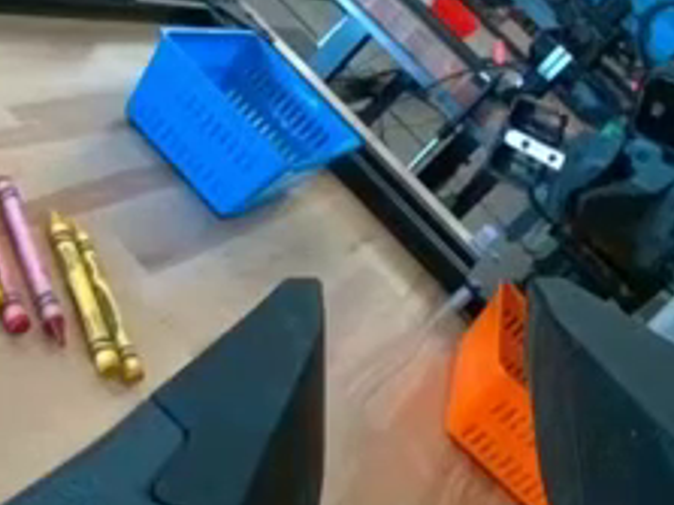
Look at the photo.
<question>Depth of the spot at pixel x=442, y=89 minus depth of the spot at pixel x=152, y=125?
(A) 69 cm
(B) 118 cm
(C) 202 cm
(D) 40 cm</question>
<answer>(B)</answer>
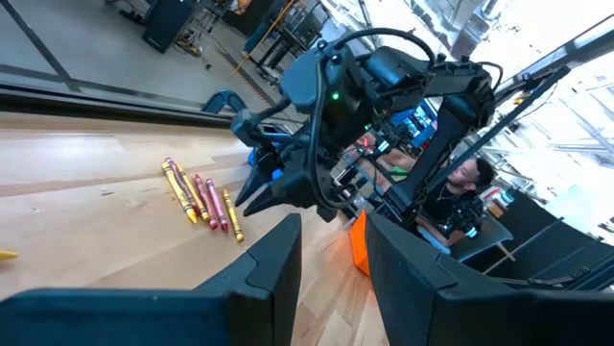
<question>Depth of the spot at pixel x=310, y=27 minus depth of the spot at pixel x=95, y=145?
(A) 846 cm
(B) 87 cm
(C) 186 cm
(D) 396 cm</question>
<answer>(D)</answer>
